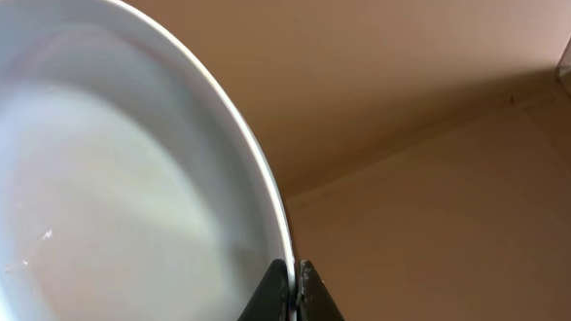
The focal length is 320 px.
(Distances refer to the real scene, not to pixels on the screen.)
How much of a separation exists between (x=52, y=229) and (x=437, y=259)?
2.447 ft

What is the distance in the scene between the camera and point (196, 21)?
39.3 centimetres

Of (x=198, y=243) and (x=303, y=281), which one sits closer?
(x=303, y=281)

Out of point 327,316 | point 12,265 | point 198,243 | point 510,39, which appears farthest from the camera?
point 510,39

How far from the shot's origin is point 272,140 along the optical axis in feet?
2.13

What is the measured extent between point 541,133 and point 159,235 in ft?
2.91

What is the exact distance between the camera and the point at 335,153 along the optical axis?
752 millimetres

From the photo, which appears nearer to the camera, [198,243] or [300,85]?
[198,243]

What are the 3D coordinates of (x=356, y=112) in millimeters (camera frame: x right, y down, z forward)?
(146, -99, 644)

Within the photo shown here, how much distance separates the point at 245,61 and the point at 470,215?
1.984ft

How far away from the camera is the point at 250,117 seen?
1.880 feet

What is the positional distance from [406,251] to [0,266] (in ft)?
2.41

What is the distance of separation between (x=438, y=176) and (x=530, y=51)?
0.32 meters

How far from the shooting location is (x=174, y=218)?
11.1 cm

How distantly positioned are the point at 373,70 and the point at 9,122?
0.53 metres

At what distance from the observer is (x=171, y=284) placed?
11.7 centimetres

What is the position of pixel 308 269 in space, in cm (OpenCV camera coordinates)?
(0.6, 2.9, 8.3)

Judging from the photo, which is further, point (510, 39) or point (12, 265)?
point (510, 39)

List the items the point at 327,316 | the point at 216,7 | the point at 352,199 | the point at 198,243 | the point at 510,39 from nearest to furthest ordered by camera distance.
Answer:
the point at 327,316 → the point at 198,243 → the point at 216,7 → the point at 510,39 → the point at 352,199

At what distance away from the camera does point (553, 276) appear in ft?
2.05

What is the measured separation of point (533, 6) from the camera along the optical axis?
531mm

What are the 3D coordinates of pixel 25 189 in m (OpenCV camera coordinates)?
(-0.102, 0.011, 0.124)

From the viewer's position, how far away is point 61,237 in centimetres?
12.6
